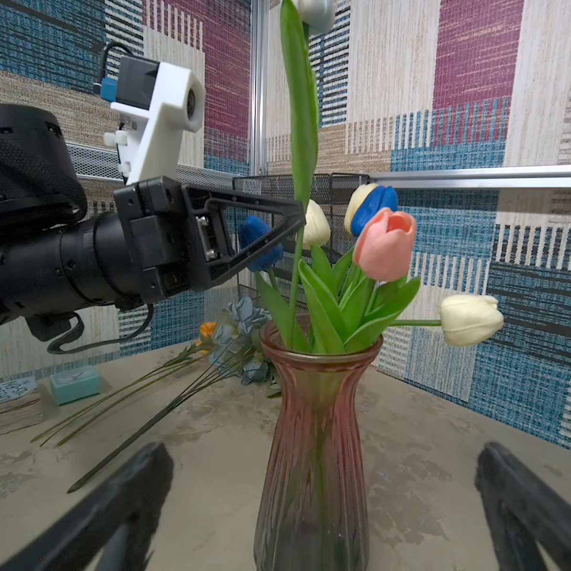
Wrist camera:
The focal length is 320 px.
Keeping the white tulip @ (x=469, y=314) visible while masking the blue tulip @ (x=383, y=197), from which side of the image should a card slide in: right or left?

left

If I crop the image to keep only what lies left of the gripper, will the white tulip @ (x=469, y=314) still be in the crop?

no

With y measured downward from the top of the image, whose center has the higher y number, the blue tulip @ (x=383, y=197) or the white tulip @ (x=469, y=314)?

the white tulip

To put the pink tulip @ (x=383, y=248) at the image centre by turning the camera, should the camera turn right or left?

right

